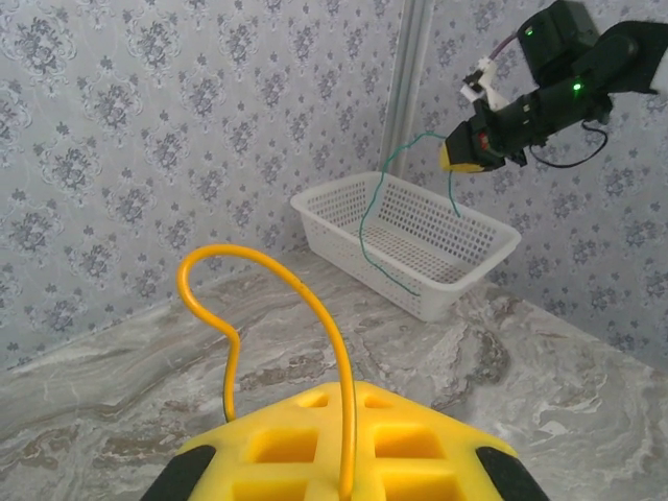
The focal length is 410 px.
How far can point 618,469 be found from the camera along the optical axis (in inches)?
18.39

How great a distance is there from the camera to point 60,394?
1.567ft

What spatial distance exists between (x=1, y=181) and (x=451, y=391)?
57.9cm

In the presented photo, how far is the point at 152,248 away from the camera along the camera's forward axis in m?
0.593

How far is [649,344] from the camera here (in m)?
0.671

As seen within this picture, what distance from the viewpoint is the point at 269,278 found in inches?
27.78

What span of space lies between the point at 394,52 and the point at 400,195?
0.277 meters

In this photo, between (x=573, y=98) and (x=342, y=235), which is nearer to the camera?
(x=573, y=98)

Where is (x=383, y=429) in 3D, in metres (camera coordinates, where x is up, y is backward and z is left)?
(-0.031, -0.070, -0.008)

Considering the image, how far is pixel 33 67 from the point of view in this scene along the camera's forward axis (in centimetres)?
40.6

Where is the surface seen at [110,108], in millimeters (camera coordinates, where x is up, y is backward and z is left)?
(166, -471, 266)

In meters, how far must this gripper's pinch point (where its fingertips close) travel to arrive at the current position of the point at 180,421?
0.445

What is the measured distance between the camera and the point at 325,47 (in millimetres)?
657

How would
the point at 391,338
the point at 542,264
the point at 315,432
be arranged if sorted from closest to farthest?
1. the point at 315,432
2. the point at 391,338
3. the point at 542,264

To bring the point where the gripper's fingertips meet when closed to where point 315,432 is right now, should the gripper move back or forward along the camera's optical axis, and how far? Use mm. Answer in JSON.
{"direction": "back", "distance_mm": 23}

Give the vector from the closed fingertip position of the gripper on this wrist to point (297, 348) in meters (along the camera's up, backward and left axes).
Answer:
(-0.101, -0.484, 0.059)

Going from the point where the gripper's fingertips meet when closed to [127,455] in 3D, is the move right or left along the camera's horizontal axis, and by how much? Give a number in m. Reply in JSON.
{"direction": "left", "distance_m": 0.224}

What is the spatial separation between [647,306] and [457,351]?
1.091 feet

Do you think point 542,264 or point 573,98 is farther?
point 542,264

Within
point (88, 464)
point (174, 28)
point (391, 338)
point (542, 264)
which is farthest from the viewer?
point (542, 264)

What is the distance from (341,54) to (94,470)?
67.0 centimetres

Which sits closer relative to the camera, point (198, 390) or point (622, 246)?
point (198, 390)

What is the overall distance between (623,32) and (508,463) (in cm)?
45.6

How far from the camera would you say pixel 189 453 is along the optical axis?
62 millimetres

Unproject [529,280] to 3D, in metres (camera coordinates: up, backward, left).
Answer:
(-0.056, -0.784, -0.366)

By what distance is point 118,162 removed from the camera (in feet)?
1.655

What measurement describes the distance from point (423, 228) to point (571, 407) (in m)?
0.414
